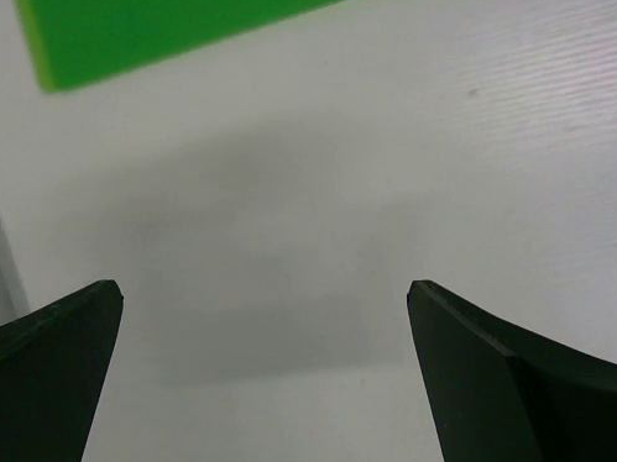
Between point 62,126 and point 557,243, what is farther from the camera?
point 62,126

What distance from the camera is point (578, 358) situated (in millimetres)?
86

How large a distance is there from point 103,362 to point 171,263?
0.142m

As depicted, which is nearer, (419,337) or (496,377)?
(496,377)

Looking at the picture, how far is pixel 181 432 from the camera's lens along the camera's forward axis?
297 mm

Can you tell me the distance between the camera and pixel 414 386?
0.258 m

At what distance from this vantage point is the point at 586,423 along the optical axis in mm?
65

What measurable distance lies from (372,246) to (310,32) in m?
0.108

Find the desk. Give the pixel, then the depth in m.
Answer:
(377, 180), 0.240 m

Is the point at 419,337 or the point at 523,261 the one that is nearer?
the point at 419,337

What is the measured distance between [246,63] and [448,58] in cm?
9.6

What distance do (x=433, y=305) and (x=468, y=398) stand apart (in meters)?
0.029

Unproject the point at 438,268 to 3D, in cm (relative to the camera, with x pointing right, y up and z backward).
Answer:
(6.4, -1.9, -24.3)

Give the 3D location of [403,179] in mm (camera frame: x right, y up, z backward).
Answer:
(46, 25, -237)

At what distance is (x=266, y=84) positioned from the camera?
0.241 meters

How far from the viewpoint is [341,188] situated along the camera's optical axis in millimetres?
244

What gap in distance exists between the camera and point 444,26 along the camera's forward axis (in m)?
0.220

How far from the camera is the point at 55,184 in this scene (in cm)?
27.7
